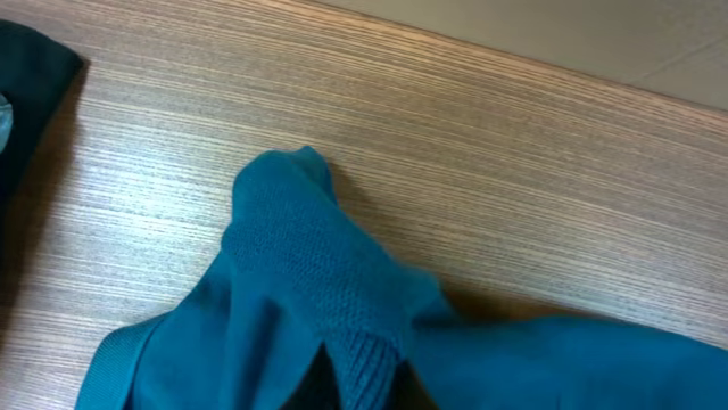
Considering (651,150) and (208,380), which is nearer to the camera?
(208,380)

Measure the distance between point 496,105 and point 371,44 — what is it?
0.102m

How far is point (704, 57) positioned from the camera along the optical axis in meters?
0.238

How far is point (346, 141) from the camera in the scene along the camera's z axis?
0.850ft

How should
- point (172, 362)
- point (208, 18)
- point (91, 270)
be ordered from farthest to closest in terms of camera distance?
point (208, 18) > point (91, 270) > point (172, 362)

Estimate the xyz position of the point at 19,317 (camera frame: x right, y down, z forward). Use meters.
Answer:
(-0.216, 0.069, 0.229)

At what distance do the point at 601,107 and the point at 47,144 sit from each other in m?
0.394

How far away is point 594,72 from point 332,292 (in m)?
0.285

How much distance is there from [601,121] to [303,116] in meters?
0.222

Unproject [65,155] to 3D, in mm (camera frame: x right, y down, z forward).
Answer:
(-199, -34, 243)

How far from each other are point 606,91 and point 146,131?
1.106ft

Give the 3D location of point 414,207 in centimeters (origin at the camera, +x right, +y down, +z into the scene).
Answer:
(3.4, 0.1, 25.7)

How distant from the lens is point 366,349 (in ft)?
0.247

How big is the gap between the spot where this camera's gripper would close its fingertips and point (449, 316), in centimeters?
16.0

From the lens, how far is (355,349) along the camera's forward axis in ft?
0.247

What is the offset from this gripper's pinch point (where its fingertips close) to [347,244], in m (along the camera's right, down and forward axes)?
(-0.005, -0.021, 0.023)

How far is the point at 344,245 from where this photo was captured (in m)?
0.118

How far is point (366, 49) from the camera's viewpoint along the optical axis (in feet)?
0.881

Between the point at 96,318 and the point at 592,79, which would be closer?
the point at 96,318

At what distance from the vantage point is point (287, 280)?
0.377ft

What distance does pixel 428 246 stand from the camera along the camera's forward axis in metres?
0.255

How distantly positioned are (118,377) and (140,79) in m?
0.191

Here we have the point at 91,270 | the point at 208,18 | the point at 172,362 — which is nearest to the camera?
the point at 172,362

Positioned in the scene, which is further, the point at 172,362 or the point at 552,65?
the point at 552,65

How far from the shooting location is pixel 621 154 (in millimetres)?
275

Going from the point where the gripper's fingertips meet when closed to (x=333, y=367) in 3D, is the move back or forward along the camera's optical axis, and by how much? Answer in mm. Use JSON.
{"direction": "back", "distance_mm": 27}

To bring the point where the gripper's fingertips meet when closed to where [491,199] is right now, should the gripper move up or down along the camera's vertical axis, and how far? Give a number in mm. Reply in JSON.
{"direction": "up", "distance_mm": 38}
